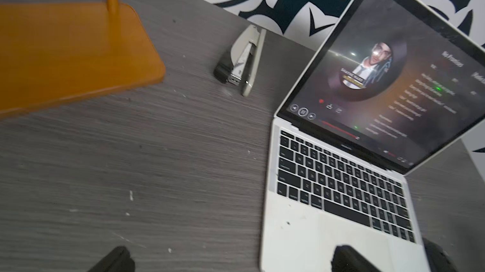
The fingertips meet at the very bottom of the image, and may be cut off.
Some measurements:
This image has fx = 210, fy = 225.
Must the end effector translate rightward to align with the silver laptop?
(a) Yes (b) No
a
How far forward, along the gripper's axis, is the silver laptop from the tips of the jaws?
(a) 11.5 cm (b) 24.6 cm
b
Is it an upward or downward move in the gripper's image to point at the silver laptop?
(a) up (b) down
a
